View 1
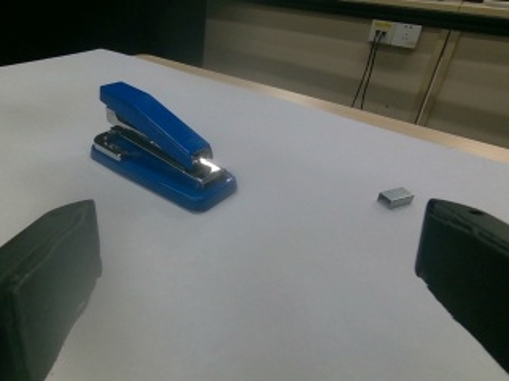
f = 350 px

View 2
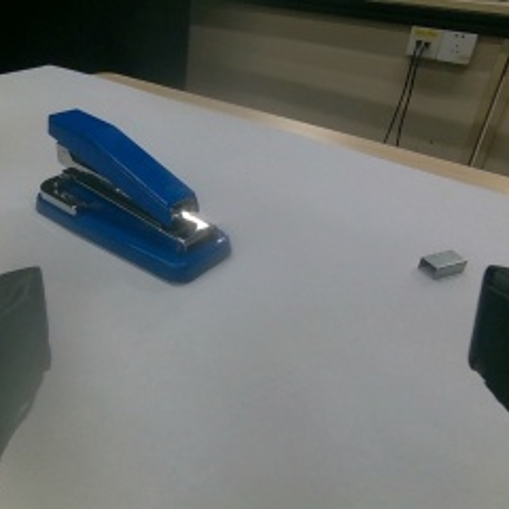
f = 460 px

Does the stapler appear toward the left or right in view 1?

left

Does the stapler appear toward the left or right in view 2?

left

